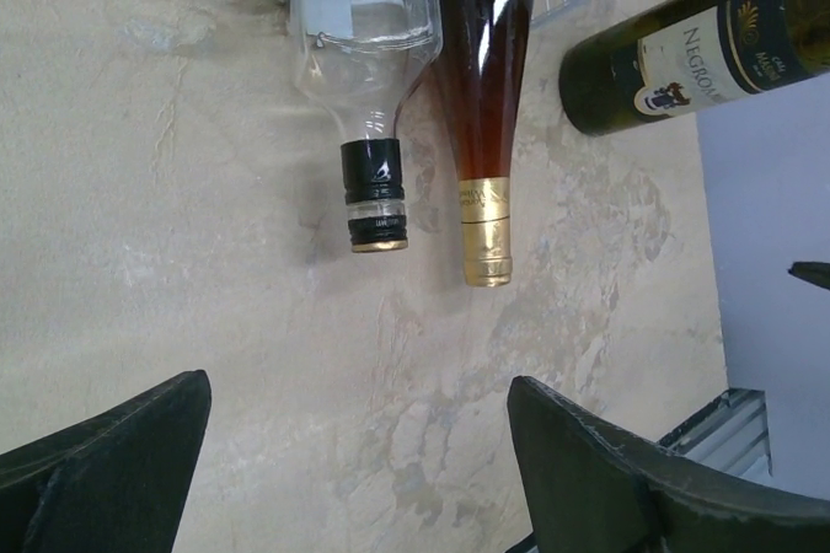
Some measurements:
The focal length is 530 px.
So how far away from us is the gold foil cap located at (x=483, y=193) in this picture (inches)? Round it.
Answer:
approx. 12 inches
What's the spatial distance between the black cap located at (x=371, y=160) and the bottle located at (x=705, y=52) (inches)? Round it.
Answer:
approx. 9 inches
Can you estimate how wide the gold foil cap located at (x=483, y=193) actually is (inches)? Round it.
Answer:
approx. 1 inch
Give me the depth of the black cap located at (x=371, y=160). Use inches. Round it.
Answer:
approx. 10 inches
